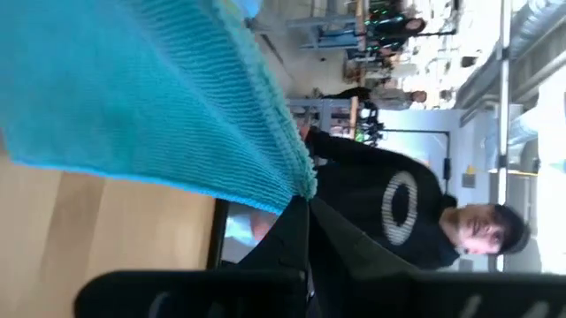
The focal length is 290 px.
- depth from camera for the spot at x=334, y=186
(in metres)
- roughly 1.053 metres
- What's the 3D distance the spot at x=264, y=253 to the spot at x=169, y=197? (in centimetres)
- roughly 40.4 centimetres
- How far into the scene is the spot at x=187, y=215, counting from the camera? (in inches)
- roughly 18.6 inches
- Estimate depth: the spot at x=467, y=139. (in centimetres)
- roughly 349.3 centimetres
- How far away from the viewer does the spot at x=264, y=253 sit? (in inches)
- roughly 2.4 inches
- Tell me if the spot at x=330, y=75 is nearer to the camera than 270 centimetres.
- no
